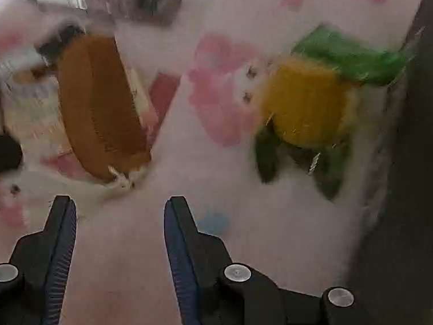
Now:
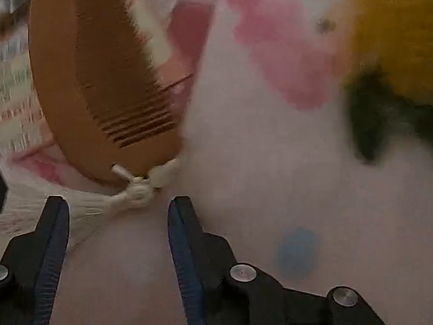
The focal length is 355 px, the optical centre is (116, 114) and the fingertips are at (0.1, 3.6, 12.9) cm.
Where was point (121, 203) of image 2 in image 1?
[111, 190]
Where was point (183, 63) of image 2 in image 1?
[156, 114]
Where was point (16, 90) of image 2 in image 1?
[46, 118]
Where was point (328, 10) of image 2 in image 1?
[251, 88]
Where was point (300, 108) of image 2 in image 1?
[224, 146]
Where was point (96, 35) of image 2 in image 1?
[105, 90]
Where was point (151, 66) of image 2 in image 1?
[136, 113]
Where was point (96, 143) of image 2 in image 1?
[99, 155]
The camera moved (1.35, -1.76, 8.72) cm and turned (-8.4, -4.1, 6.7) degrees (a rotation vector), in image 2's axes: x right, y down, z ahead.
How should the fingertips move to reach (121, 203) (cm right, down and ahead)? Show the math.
In image 1: (111, 190)
Lens distortion: small
Without the rotation = (111, 190) rotated by (8.4, 4.1, -6.7) degrees = (142, 136)
Parallax in y = 136 - 203 = -67 px
Pixels from centre = 136 - 114 = 22 px
Depth = (focal length * move down - pixels from centre * move ahead) / parallax = (355 * (-1.76) - 22 * 8.72) / (-67) = (-624.8 - 191.84) / (-67) = -816.64 / (-67) = 12.2 cm
Right of the camera = (x - centre x) * depth / focal length = (121 - 116) * 12.2 / 355 = 0.2 cm
Down from the camera = (y - centre y) * depth / focal length = (203 - 114) * 12.2 / 355 = 3.1 cm
Offset = (right, down, depth) - fingertips = (0.2, 3.1, 12.2) - (0.1, 3.6, 12.9) = (0.1, -0.5, -0.7) cm
Is that point where the fingertips would close? yes
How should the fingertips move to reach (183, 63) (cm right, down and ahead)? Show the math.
In image 1: (156, 114)
Lens distortion: small
Without the rotation = (156, 114) rotated by (8.4, 4.1, -6.7) degrees = (179, 55)
Parallax in y = 55 - 63 = -8 px, too small to triangulate
Depth: about 13.8 cm
Right of the camera = (x - centre x) * depth / focal length = (183 - 116) * 13.8 / 355 = 2.6 cm
Down from the camera = (y - centre y) * depth / focal length = (63 - 114) * 13.8 / 355 = -2.0 cm
Offset = (right, down, depth) - fingertips = (2.6, -2.0, 13.8) - (0.1, 3.6, 12.9) = (2.5, -5.6, 0.9) cm
Is that point where the fingertips would close? no
